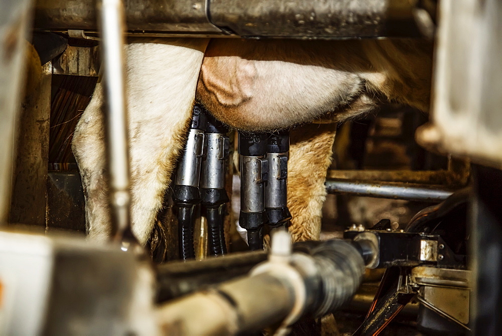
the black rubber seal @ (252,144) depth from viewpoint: 1.5 meters
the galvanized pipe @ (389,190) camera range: 1.6 meters
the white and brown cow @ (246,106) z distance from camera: 1.3 meters
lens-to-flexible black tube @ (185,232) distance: 1.5 meters
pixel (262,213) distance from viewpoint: 1.5 meters
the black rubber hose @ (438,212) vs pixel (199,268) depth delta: 0.3 meters
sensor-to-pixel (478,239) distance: 1.0 meters
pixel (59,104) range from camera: 1.4 meters
